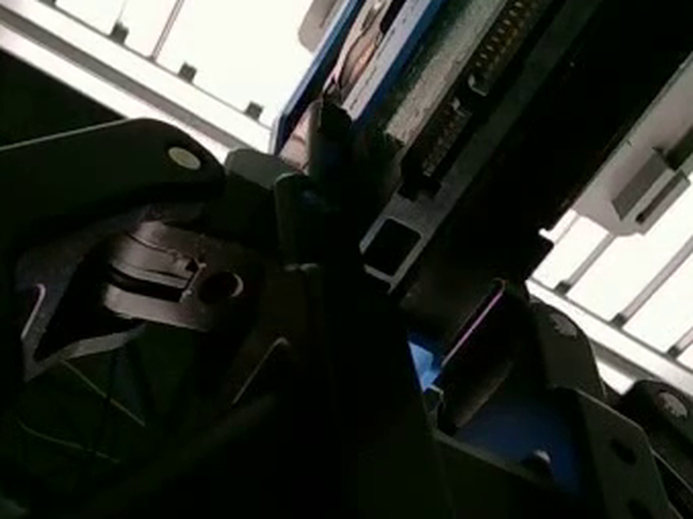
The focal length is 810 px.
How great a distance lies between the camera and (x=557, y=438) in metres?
0.103

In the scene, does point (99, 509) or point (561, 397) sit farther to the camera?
point (561, 397)

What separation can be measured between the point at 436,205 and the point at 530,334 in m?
0.026

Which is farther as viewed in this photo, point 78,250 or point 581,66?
point 581,66

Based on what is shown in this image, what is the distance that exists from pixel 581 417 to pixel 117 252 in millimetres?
63

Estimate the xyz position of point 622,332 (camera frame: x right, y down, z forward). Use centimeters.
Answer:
(16.1, 4.2, 47.8)

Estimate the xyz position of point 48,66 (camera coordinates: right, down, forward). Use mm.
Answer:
(-160, -104, 426)

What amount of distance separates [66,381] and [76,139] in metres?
1.621

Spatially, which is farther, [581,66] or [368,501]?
[581,66]

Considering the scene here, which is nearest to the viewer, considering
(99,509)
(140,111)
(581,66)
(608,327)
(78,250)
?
(99,509)

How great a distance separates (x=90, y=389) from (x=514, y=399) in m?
1.607

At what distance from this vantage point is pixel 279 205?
119 millimetres

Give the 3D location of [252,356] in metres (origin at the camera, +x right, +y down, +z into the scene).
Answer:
(-0.012, 0.012, 0.102)

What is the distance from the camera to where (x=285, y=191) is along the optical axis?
0.120m

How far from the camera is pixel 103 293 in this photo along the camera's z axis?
0.107 meters

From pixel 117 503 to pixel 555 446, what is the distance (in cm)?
5.6

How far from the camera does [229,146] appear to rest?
0.443 m

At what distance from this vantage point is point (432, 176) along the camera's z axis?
134 mm

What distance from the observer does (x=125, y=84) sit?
431mm

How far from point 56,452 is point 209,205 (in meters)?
1.747

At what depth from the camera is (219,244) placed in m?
0.112

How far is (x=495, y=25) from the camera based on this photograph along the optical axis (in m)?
0.127

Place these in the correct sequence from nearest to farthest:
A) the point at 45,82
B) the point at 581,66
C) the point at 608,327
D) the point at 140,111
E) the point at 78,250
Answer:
1. the point at 78,250
2. the point at 581,66
3. the point at 140,111
4. the point at 608,327
5. the point at 45,82
